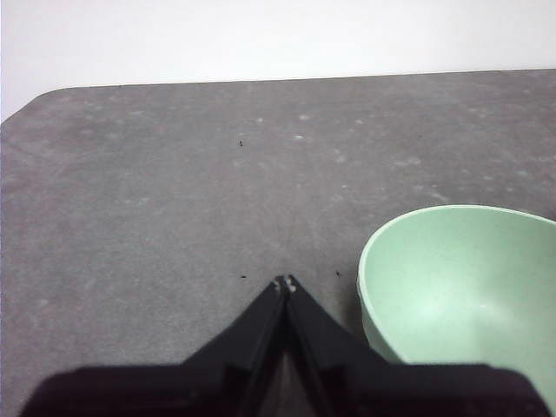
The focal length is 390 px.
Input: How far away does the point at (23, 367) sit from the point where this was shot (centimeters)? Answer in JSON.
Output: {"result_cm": 24}
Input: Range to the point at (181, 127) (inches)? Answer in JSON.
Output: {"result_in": 22}
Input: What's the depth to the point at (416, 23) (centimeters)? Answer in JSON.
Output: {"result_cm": 71}
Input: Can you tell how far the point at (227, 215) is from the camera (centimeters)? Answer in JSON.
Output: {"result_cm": 37}
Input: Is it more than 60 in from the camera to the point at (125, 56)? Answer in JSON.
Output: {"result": false}
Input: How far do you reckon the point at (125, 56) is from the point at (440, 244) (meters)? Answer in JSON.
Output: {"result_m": 0.65}
